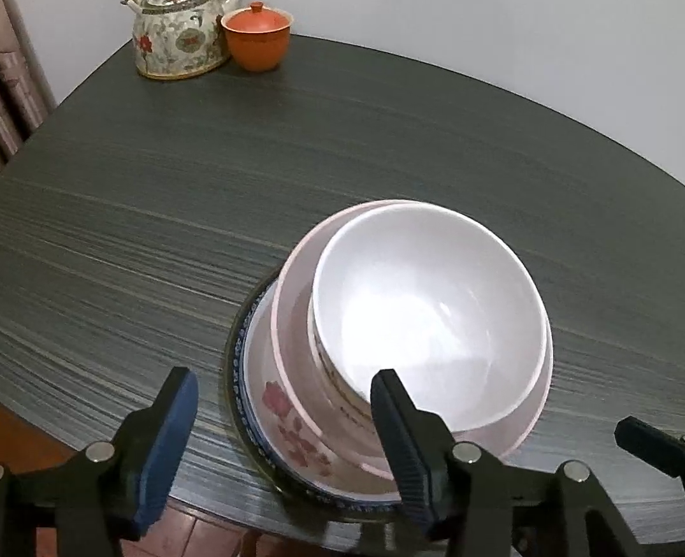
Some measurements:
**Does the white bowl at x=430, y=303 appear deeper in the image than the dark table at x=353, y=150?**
No.

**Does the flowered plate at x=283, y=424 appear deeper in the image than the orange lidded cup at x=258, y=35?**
No.

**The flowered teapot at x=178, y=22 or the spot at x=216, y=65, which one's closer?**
The flowered teapot at x=178, y=22 sits closer.

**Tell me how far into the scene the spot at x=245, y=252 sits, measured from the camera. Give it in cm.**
Maybe 31 cm.

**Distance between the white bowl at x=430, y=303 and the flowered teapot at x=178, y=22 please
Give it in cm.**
approx 42 cm

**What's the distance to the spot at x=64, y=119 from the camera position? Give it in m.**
Estimated at 0.36 m.

